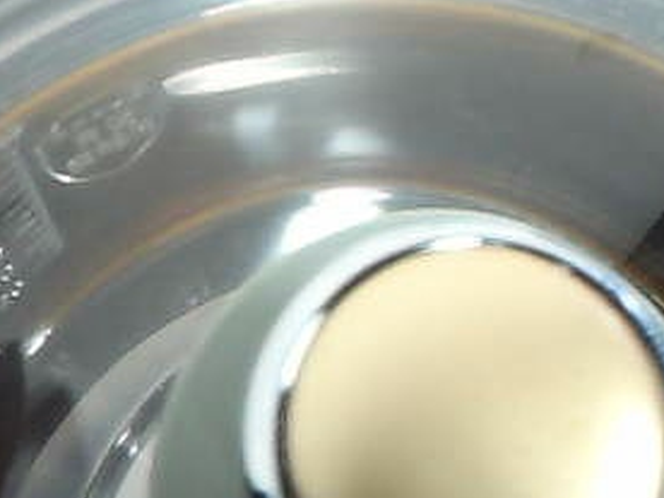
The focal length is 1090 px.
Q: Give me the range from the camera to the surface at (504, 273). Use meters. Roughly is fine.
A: 0.12 m.
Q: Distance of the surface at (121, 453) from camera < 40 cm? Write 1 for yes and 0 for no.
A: 1
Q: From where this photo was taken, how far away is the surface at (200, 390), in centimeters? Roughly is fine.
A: 14 cm.
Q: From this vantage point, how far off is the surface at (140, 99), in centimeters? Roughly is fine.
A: 21 cm.
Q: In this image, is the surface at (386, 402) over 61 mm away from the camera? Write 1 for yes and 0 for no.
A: 1
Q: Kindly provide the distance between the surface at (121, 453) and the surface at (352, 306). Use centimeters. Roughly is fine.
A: 15 cm.
